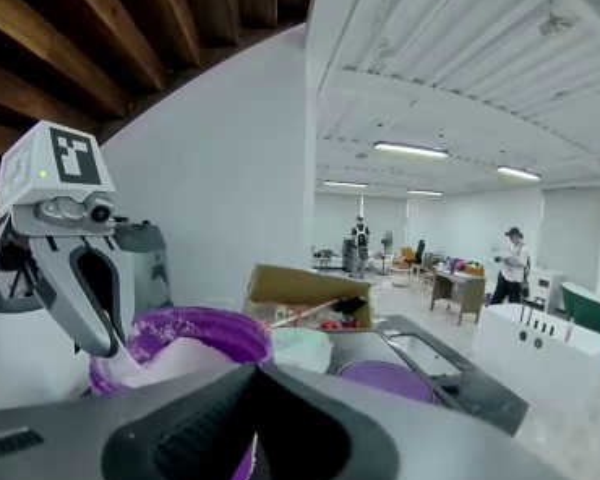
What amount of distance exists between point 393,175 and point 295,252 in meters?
4.294

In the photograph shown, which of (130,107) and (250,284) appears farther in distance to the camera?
(130,107)

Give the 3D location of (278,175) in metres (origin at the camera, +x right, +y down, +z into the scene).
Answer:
(-0.134, -0.412, 1.536)

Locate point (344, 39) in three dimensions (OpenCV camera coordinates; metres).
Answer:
(0.346, -1.346, 1.403)

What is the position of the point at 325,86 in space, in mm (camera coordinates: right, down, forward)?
(262, -1380, 2029)

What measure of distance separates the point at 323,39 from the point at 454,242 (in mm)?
5461

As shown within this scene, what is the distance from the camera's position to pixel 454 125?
3032mm

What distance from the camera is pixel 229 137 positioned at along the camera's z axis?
1.419 metres

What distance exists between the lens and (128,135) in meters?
1.253

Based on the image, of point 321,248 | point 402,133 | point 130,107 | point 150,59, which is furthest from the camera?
point 321,248

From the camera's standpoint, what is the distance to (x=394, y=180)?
5163mm

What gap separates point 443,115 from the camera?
2821mm

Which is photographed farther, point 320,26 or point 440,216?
point 440,216

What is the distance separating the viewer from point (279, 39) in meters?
1.405

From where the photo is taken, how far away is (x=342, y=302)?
3.760 feet

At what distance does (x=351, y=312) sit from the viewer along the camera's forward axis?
3.755 ft

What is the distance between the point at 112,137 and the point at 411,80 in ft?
8.861

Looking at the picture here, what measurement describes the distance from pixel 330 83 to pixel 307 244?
59.54 inches

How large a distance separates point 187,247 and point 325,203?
13.675 ft

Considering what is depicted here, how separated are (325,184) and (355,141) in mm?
1229

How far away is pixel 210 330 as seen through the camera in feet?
0.886

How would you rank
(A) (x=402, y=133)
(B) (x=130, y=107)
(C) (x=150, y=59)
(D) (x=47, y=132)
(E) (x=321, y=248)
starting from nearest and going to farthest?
(D) (x=47, y=132) < (C) (x=150, y=59) < (B) (x=130, y=107) < (A) (x=402, y=133) < (E) (x=321, y=248)

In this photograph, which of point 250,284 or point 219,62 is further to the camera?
point 219,62
